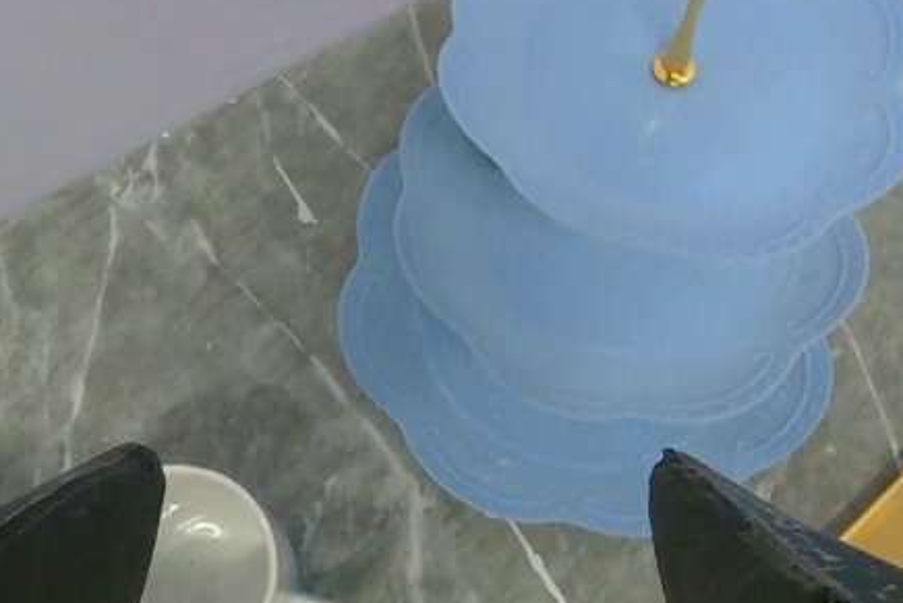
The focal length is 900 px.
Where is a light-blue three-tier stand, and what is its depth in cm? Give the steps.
Pixel: (597, 311)
Endpoints: (408, 117), (866, 277)
Size in pixels = √((866 - 408)² + (277 - 117)²) = 485 px
Physical size ≈ 20.4 cm
Depth = focal length · physical size / size in pixels = 900 · 20.4 / 485 = 37.9 cm
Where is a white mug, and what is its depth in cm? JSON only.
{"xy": [208, 570], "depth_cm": 42.1}
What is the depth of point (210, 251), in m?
0.50
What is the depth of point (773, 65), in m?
0.30
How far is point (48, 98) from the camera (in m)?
0.46
